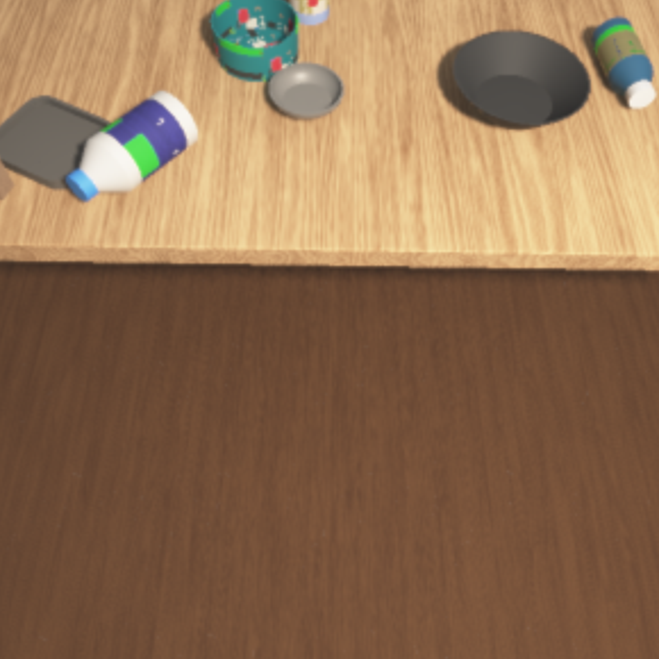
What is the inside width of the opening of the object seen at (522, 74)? 15.1 cm
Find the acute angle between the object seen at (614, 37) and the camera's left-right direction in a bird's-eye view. 84 deg
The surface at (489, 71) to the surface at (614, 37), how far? 15.4 cm
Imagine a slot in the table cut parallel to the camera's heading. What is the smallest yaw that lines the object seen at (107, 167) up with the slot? 39 deg
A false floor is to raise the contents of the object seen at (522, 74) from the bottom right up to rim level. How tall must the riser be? 3.8 cm
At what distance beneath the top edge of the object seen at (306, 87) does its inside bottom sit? 1.7 cm
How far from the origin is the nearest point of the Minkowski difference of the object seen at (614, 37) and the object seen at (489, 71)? 4.2 cm
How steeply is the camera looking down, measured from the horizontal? 61 deg
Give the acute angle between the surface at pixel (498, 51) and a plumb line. 40 deg
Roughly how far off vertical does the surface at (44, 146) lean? 90 deg
